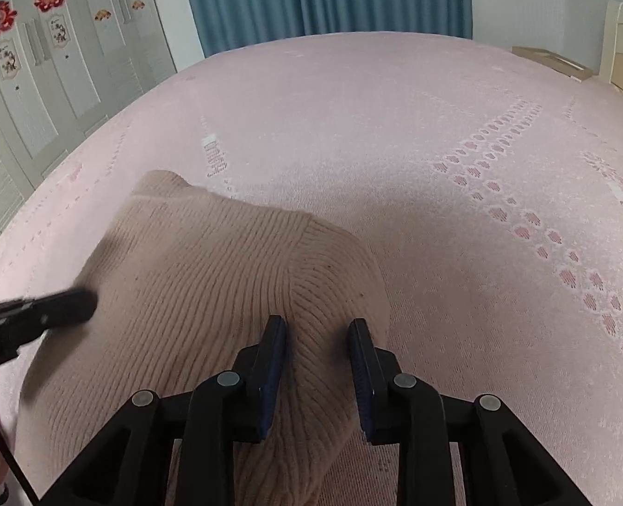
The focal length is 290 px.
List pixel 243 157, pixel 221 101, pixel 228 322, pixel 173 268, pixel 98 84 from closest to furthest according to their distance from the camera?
pixel 228 322 → pixel 173 268 → pixel 243 157 → pixel 221 101 → pixel 98 84

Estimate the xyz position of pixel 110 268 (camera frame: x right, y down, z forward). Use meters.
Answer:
(-0.135, 0.010, 0.156)

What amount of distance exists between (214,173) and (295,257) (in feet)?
0.616

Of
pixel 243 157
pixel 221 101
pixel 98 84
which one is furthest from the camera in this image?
pixel 98 84

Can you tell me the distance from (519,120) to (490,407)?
41.7cm

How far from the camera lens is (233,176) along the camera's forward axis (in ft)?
0.900

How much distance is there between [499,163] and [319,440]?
283 millimetres

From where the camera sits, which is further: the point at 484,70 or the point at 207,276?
the point at 484,70

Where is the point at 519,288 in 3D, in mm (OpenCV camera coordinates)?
(133, 23, 146)

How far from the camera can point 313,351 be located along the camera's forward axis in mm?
113

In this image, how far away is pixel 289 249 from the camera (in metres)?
0.153

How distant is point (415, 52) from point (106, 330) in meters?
0.851

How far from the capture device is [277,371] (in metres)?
0.092

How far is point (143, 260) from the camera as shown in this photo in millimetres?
157

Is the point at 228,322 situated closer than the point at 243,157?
Yes

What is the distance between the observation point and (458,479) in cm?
8.4

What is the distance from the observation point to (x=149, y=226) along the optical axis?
0.179 metres

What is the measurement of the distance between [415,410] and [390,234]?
14.3cm

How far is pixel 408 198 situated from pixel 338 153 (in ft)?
0.314

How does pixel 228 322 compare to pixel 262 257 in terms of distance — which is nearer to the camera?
pixel 228 322

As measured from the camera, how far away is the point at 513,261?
0.526 feet

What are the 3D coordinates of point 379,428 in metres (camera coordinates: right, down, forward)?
(0.018, 0.047, 0.064)

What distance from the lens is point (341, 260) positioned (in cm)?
14.8
